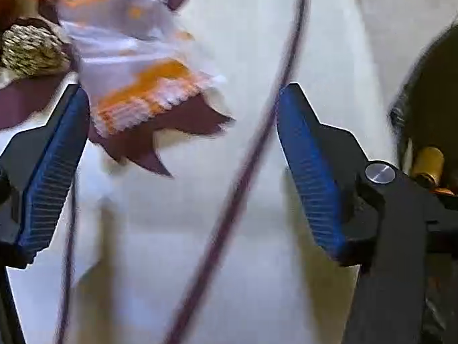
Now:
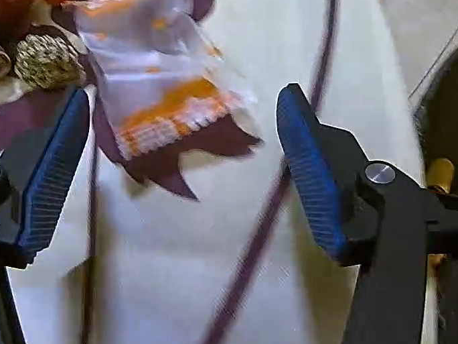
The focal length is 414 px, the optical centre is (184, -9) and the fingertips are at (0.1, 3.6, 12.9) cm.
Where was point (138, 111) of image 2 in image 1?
[113, 92]
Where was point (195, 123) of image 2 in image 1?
[167, 102]
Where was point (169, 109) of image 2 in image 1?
[142, 89]
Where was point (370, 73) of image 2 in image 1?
[341, 56]
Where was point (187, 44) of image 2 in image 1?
[162, 31]
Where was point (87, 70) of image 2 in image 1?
[70, 57]
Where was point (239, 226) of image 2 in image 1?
[210, 202]
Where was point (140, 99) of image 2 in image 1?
[116, 80]
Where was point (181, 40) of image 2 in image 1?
[156, 27]
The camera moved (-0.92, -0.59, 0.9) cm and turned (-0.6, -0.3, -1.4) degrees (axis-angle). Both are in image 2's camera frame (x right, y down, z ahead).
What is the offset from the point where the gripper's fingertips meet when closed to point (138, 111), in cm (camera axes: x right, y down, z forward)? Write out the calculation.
In image 1: (113, 92)
Lens distortion: small
Corrected for the turn = (113, 92) rotated by (0.6, 0.3, 1.4) degrees = (113, 86)
Shift in x = 113 - 138 = -25 px
Pixels from centre = 113 - 184 = -71 px
Depth = (focal length * move right - pixels from centre * move ahead) / shift = (414 * (-0.92) - (-71) * 0.9) / (-25) = (-380.88 - (-63.9)) / (-25) = -316.98 / (-25) = 12.7 cm
Right of the camera = (x - centre x) * depth / focal length = (138 - 184) * 12.7 / 414 = -1.4 cm
Down from the camera = (y - centre y) * depth / focal length = (111 - (-9)) * 12.7 / 414 = 3.7 cm
From the fingertips = (right, down, depth) - fingertips = (-1.4, 3.7, 12.7) - (0.1, 3.6, 12.9) = (-1.5, 0.1, -0.2) cm
Would closing now pinch that exact spot? yes
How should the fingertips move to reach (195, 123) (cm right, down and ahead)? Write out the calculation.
In image 1: (167, 102)
Lens distortion: small
Corrected for the turn = (167, 102) rotated by (0.6, 0.3, 1.4) degrees = (167, 97)
Shift in x = 167 - 195 = -28 px
Pixels from centre = 167 - 184 = -17 px
Depth = (focal length * move right - pixels from centre * move ahead) / shift = (414 * (-0.92) - (-17) * 0.9) / (-28) = (-380.88 - (-15.3)) / (-28) = -365.58 / (-28) = 13.1 cm
Right of the camera = (x - centre x) * depth / focal length = (195 - 184) * 13.1 / 414 = 0.3 cm
Down from the camera = (y - centre y) * depth / focal length = (123 - (-9)) * 13.1 / 414 = 4.2 cm
From the fingertips = (right, down, depth) - fingertips = (0.3, 4.2, 13.1) - (0.1, 3.6, 12.9) = (0.2, 0.6, 0.2) cm
Would closing now pinch that exact spot? yes
